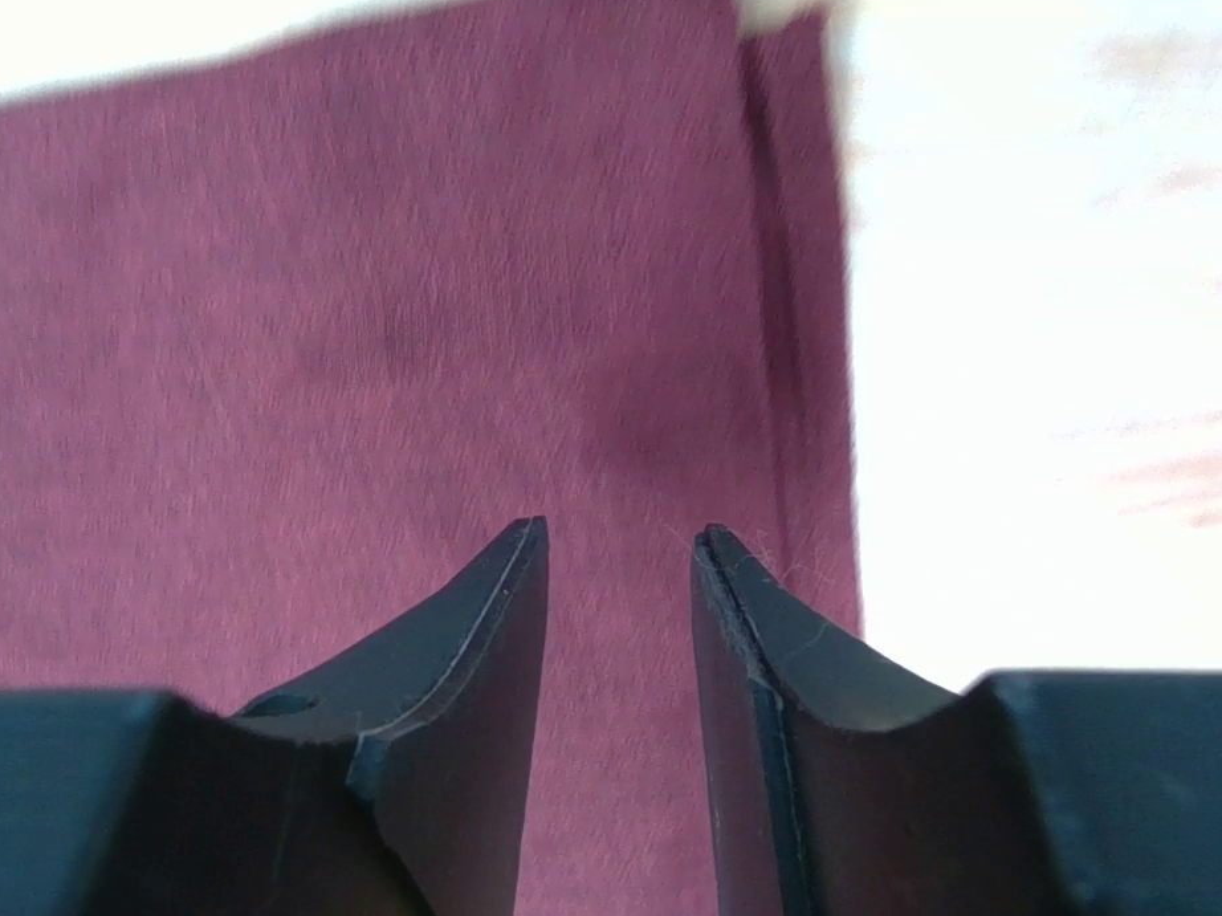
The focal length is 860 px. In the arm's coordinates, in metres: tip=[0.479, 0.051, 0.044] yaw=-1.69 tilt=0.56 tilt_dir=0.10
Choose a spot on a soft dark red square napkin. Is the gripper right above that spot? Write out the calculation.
Soft dark red square napkin: pixel (343, 297)
Going straight down, the gripper lands at: (632, 484)
Gap right in the image ≈ -0.057 m
Gap up in the image ≈ 0.037 m
Image right, in the arm's axes = (cos(yaw), sin(yaw)) = (cos(-1.69), sin(-1.69)) = (-0.119, -0.993)
Image up, in the arm's axes = (-sin(yaw), cos(yaw)) = (0.993, -0.119)
Move = gap right × image right + gap up × image up = -0.057 × (-0.119, -0.993) + 0.037 × (0.993, -0.119) = (0.044, 0.052) m
Target = tip + move = (0.479, 0.051) + (0.044, 0.052) = (0.523, 0.103) m
Distance to move = √(0.044² + 0.052²) = 0.068 m
Lined up (within 0.02 m)? 0.068 ≥ 0.02, so no
